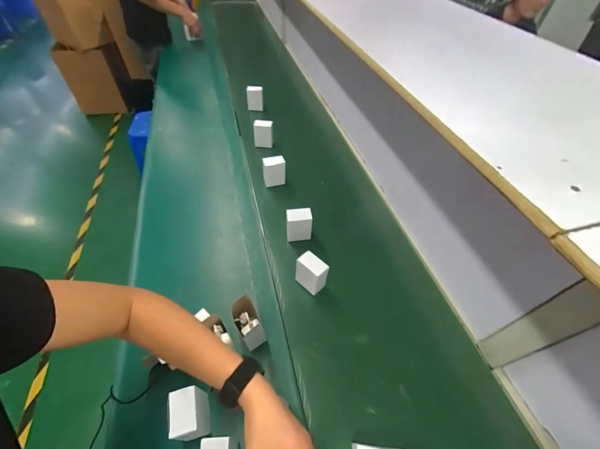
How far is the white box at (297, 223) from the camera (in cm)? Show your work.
Edge pixels: (299, 208), (299, 241)
Actual size ≈ 9.0 cm
Apparent size = 241 − 208 = 33 px
Focal length ≈ 280 px
Distance = focal length × actual size ÷ apparent size = 280 × 9.0 ÷ 33 = 76.4 cm
